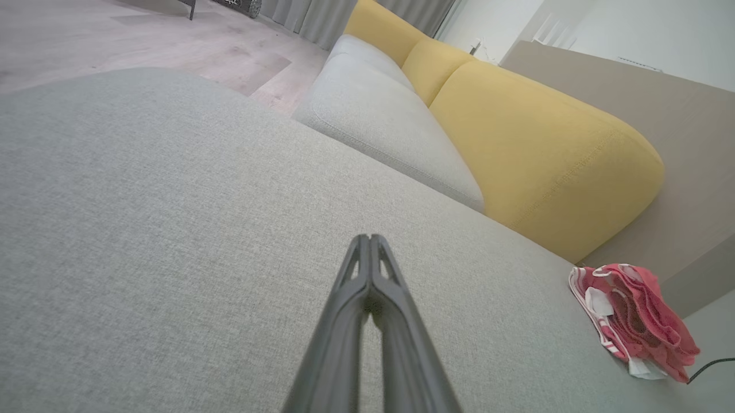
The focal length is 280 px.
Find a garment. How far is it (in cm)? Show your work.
Position in the image: (634, 321)
Endpoints: (602, 266), (668, 376)
Size in the image = √((668 - 602)² + (376 - 266)²) = 128 px
Actual size ≈ 18.3 cm
Depth = focal length · actual size / size in the image = 280 · 18.3 / 128 = 40.0 cm
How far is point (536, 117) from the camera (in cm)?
80.8
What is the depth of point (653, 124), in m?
0.80
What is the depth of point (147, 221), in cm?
19.3
